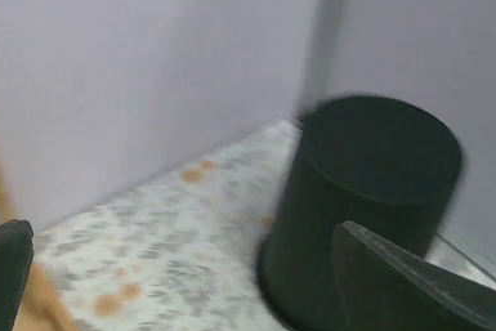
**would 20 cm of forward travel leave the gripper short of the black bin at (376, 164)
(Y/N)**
Y

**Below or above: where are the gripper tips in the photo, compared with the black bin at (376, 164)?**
below

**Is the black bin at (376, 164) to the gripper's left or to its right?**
right

